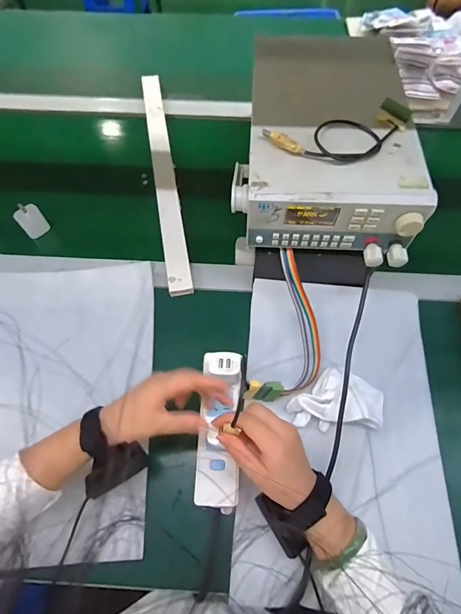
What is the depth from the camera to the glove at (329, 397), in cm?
47.6
